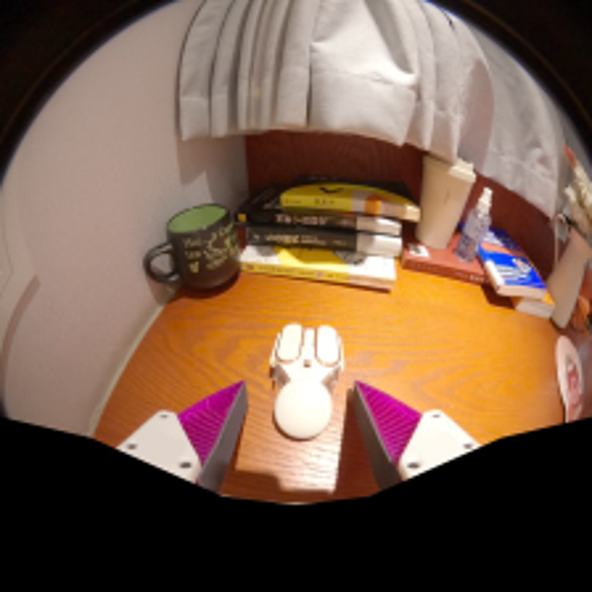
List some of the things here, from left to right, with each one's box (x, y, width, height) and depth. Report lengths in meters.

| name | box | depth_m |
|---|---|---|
| dark green mug | [143, 204, 97, 87] | 0.234 |
| book | [235, 185, 167, 50] | 0.325 |
| book | [240, 246, 156, 45] | 0.290 |
| book | [246, 225, 156, 31] | 0.295 |
| white computer mouse | [275, 378, 58, 61] | 0.160 |
| book | [280, 182, 140, 40] | 0.307 |
| book | [402, 233, 84, 52] | 0.316 |
| white cup | [415, 156, 61, 92] | 0.261 |
| clear spray bottle | [455, 188, 37, 74] | 0.262 |

